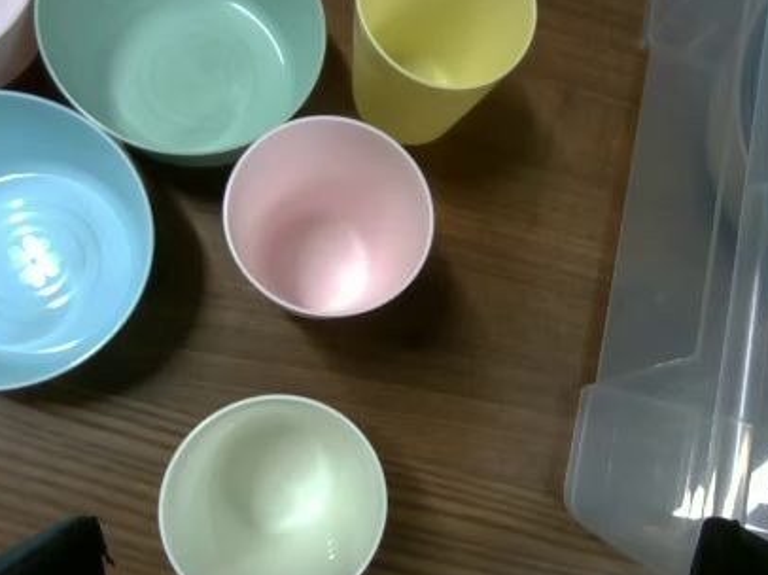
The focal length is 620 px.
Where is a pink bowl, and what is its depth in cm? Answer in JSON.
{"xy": [328, 197], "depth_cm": 28.7}
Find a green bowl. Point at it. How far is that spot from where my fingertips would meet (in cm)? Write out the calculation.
Where the fingertips would meet: pixel (397, 548), depth ≈ 9.5 cm
Green bowl: pixel (184, 65), depth ≈ 30.3 cm
Forward = object depth − fingertip depth = 30.3 − 9.5 = 20.8 cm
Right of the fingertips ≈ -10.8 cm
Down from the fingertips ≈ -16.5 cm
Total distance = √(forward² + right² + down²) = √(20.8² + (-10.8)² + (-16.5)²) = 28.7 cm
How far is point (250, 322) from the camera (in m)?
0.296
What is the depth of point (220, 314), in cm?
29.3
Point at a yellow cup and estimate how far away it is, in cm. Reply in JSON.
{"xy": [441, 36], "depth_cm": 31.3}
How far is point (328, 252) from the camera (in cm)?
30.5
